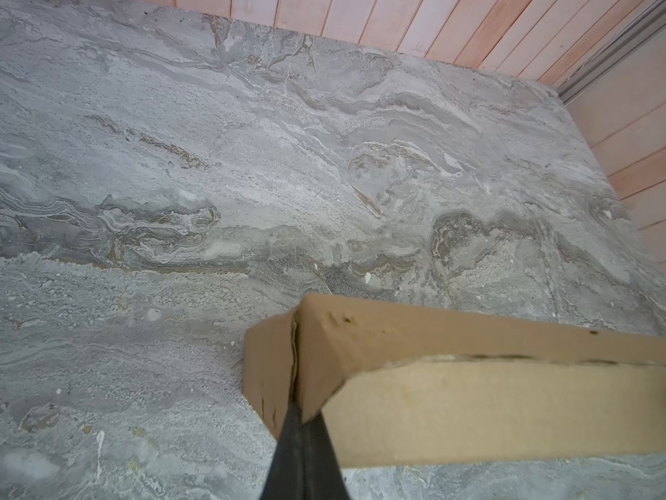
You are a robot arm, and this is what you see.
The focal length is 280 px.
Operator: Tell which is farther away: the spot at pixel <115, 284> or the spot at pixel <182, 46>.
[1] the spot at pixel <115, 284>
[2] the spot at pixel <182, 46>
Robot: [2]
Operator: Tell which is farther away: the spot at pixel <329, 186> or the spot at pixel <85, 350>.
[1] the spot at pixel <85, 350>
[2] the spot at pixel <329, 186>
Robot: [2]
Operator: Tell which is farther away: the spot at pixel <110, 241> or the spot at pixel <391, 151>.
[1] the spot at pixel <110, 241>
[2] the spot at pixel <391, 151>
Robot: [2]
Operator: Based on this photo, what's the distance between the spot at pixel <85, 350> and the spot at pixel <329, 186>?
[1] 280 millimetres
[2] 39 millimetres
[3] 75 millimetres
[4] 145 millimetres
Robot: [1]
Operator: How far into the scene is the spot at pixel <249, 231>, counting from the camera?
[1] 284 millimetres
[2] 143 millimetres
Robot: [1]
